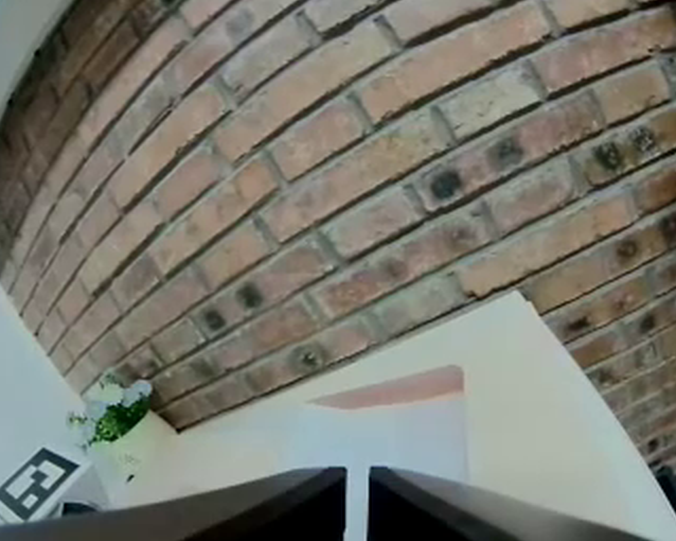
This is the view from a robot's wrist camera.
estimated depth of point (130, 399): 46 centimetres.
3D dist point (369, 134) to point (384, 329): 24 centimetres.
Distance (point (130, 399), point (600, 185)): 73 centimetres.
nearer item, point (369, 134) vs point (295, 285): Point (369, 134).
point (484, 251) camera depth: 35 centimetres.
camera-to-point (384, 329) distance: 41 centimetres.
point (556, 374) z distance from camera: 14 centimetres.
point (600, 185) depth (from camera): 30 centimetres.
